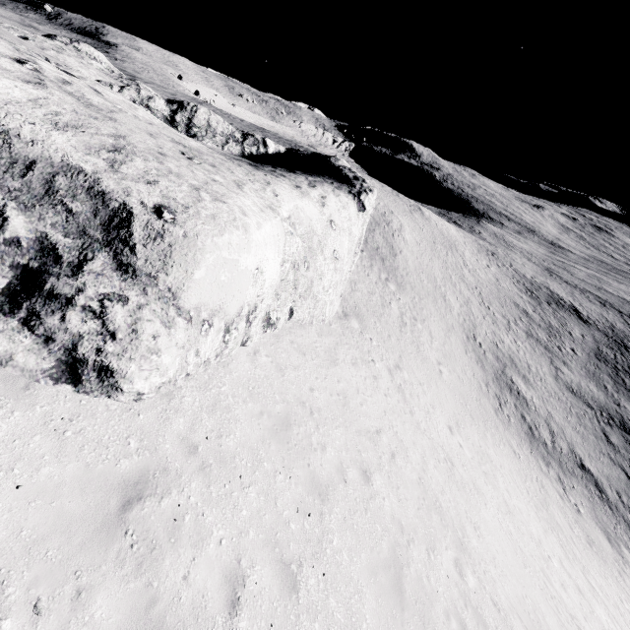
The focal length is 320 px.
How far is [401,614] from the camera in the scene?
646cm

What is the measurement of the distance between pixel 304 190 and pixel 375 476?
12578mm

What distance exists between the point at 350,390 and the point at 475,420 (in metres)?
17.3

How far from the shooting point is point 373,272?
31.3m

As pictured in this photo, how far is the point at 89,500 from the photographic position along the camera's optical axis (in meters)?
4.41

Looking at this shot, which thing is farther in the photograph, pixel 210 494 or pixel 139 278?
pixel 139 278

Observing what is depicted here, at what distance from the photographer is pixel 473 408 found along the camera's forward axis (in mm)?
26703

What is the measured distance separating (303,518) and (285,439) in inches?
74.9

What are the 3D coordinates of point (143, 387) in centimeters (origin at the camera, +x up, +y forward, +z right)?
(-139, 605, -330)

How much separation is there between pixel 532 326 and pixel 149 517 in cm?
5557

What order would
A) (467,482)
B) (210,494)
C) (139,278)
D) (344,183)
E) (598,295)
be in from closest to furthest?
(210,494), (139,278), (467,482), (344,183), (598,295)

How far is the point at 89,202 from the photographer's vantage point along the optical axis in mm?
5980

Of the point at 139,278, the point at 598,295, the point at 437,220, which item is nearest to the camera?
the point at 139,278

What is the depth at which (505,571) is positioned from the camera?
11.1 meters

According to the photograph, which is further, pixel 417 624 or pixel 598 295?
pixel 598 295

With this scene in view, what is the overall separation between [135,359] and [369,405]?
10.1 meters

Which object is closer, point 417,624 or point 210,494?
point 210,494

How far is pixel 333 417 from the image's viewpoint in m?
10.6

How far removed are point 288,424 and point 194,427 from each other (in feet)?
9.43

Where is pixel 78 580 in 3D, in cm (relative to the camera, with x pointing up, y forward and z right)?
(-317, 376, -283)

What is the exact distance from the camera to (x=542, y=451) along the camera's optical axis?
2886 centimetres

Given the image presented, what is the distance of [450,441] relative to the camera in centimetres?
1811

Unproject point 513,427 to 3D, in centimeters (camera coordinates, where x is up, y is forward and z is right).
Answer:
(-1040, 2906, 1830)
